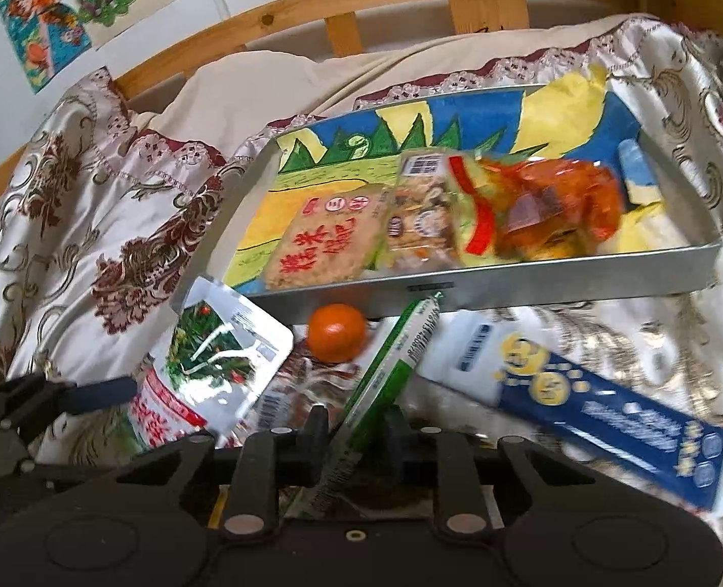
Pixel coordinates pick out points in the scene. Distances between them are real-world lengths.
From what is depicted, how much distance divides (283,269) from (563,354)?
0.560 feet

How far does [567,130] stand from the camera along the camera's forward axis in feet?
0.930

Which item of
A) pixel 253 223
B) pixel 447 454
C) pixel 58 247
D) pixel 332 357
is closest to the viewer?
pixel 447 454

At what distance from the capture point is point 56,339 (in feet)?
0.824

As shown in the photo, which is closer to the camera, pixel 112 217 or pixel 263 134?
pixel 112 217

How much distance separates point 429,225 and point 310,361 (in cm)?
10.0

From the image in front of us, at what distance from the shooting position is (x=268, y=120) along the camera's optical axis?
45.5 centimetres

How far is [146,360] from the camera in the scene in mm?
245

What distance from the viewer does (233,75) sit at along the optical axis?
47.1 centimetres

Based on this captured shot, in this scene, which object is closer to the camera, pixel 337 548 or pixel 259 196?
pixel 337 548

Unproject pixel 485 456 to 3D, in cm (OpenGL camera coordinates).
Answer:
(3.1, -3.9, -8.3)

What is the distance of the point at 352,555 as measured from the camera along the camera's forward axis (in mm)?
47

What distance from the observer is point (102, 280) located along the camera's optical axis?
11.02 inches

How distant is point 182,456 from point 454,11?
609 mm

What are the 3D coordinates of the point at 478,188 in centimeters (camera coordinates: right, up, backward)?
(6.9, 6.3, -21.1)

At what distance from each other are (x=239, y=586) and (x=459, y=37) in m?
0.567

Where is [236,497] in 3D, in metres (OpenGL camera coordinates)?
(-0.023, -0.038, -0.060)

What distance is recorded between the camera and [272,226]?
0.329 metres

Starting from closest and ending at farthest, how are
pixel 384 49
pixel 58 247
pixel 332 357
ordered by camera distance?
1. pixel 332 357
2. pixel 58 247
3. pixel 384 49

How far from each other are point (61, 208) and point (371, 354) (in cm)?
47.6

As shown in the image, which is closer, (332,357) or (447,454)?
(447,454)

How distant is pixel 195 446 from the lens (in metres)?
0.080

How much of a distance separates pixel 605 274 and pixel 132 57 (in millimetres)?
829
